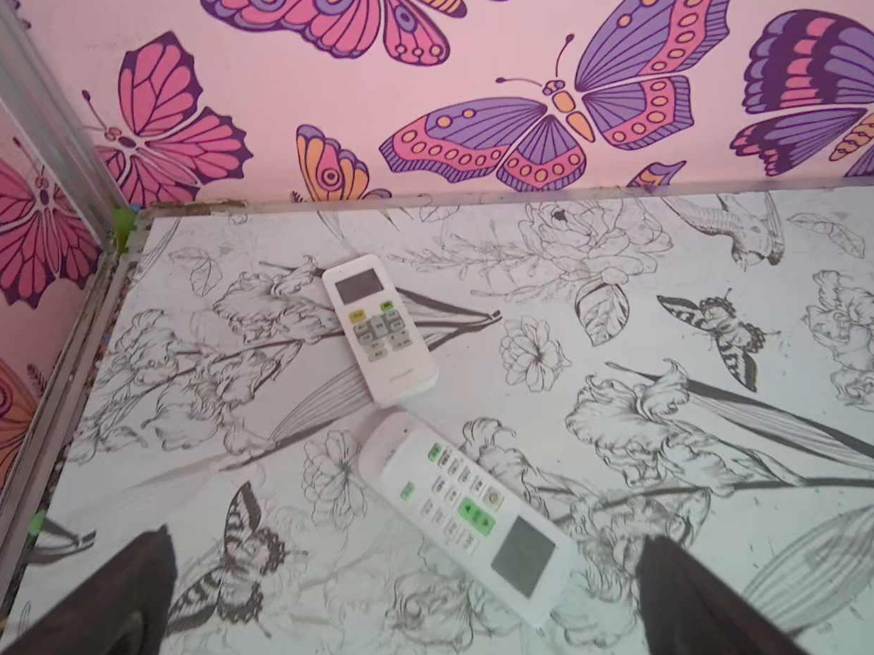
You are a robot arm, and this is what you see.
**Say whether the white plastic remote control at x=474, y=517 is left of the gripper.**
No.

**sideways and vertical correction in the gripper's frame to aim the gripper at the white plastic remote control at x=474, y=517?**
Right by 4.8cm, then down by 17.1cm.

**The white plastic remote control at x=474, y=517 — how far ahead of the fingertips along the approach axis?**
15.1cm.

